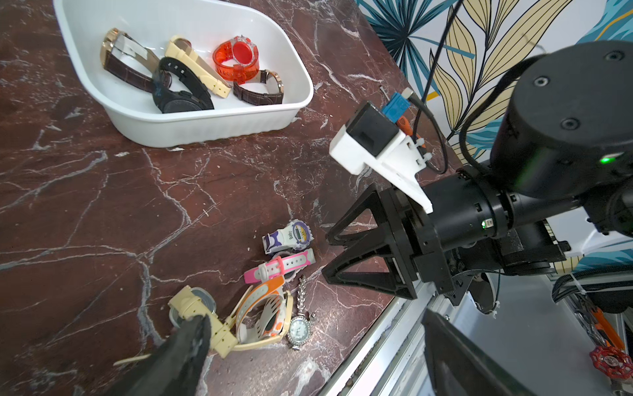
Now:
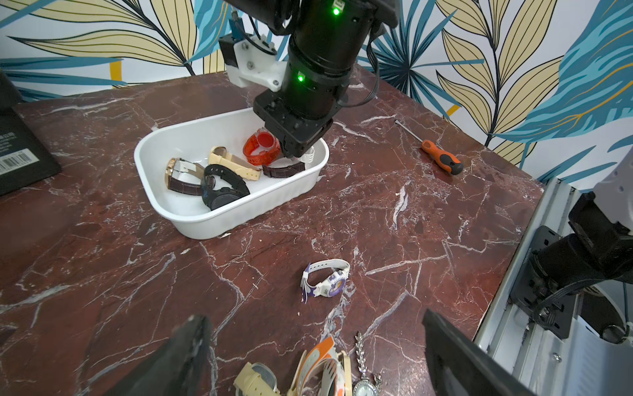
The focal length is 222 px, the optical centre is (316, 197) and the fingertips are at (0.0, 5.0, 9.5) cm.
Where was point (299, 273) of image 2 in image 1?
[256, 210]
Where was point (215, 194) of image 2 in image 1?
[171, 95]
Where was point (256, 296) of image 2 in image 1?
[206, 223]
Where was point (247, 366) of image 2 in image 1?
[185, 288]
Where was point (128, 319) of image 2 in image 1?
[32, 216]
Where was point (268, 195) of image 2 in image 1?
[236, 118]
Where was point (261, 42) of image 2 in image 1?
out of view
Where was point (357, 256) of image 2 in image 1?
[316, 208]
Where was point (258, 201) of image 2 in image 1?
[224, 121]
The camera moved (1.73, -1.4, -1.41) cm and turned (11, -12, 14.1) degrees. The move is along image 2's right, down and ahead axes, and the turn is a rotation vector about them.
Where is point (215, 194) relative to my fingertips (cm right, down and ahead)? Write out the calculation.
Same point in image 1: (171, 95)
Lens distortion: small, but non-square pixels can throw off triangulation
Depth by eye ~ 28.4 cm
Right of the camera = (x - centre x) * depth / focal length = (215 - 316) * 28.4 / 222 = -12.9 cm
Down from the camera = (y - centre y) * depth / focal length = (194 - 197) * 28.4 / 222 = -0.4 cm
From the fingertips = (right, down, depth) - fingertips = (-12.9, -0.4, 28.4) - (0.0, 5.0, 9.5) = (-12.9, -5.4, 18.9) cm
Between the fingers? no
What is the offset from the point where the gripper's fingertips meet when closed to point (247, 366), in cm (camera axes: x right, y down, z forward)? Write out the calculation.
Same point in image 1: (185, 288)
Lens distortion: small
Without the rotation = (185, 288) rotated by (-11, 12, -14.1) degrees = (261, 357)
Shift in x = 261 - 247 = 14 px
Pixels from centre = 261 - 316 = -55 px
Depth = (focal length * move right - pixels from centre * move ahead) / shift = (222 * 1.73 - (-55) * (-1.41)) / 14 = (384.06 - 77.55) / 14 = 306.51 / 14 = 21.9 cm
Right of the camera ~ -6.8 cm
Down from the camera ~ 15.7 cm
From the fingertips = (right, down, depth) - fingertips = (-6.8, 15.7, 21.9) - (0.0, 5.0, 9.5) = (-6.8, 10.7, 12.4) cm
Between the fingers? no
